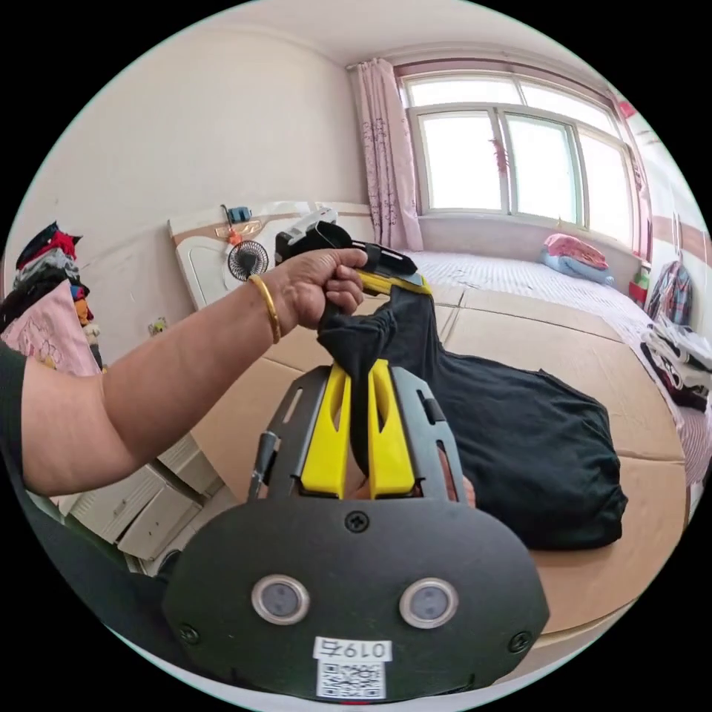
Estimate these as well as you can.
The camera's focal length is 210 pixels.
Out of the spot at pixel (224,403) and the spot at pixel (340,202), closest to the camera is the spot at pixel (224,403).
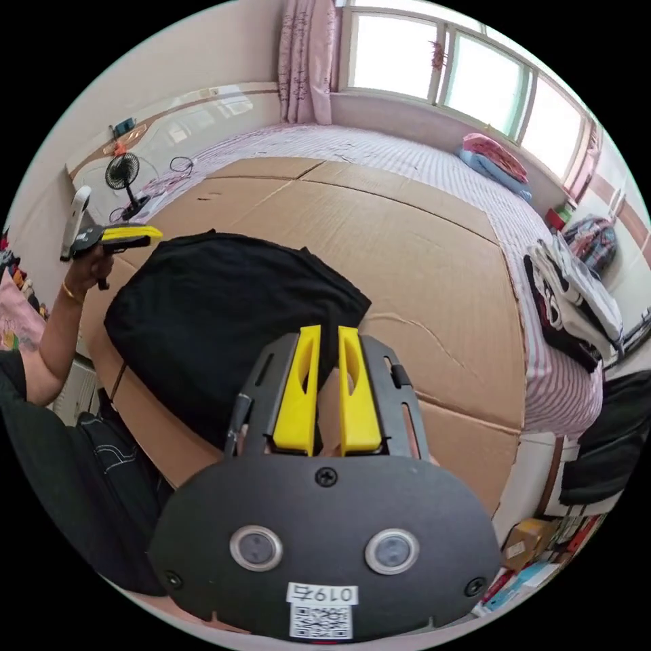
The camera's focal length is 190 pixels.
Out of the spot at pixel (410,331) and the spot at pixel (211,377), closest to the camera is the spot at pixel (211,377).
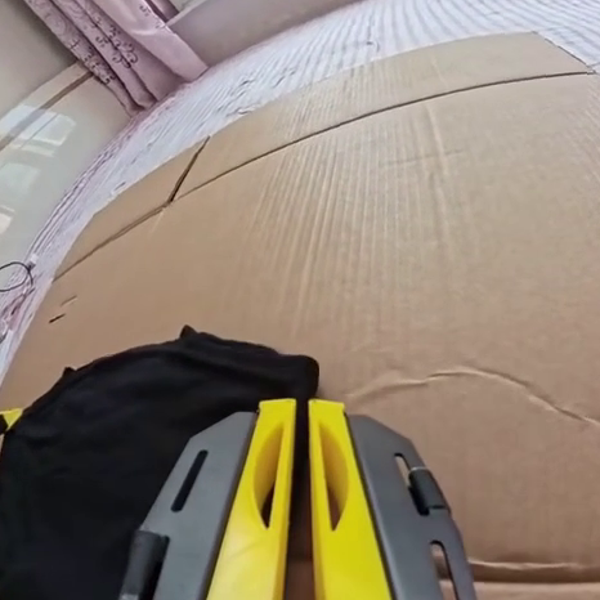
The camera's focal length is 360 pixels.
Out of the spot at pixel (434,282) and the spot at pixel (553,328), closest to the camera is the spot at pixel (553,328).
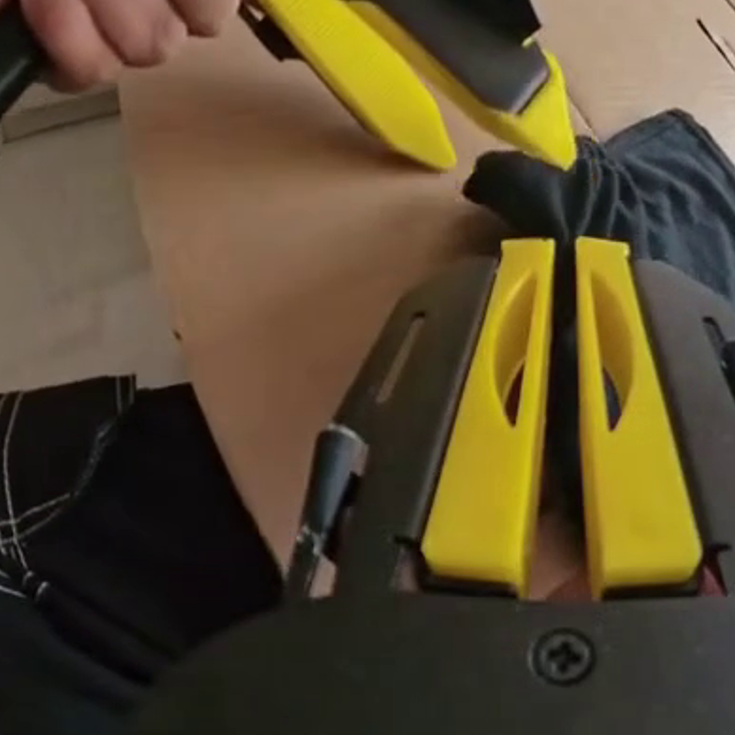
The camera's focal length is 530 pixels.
Out of the spot at pixel (681,144) and the spot at pixel (244,342), closest to the camera is the spot at pixel (244,342).
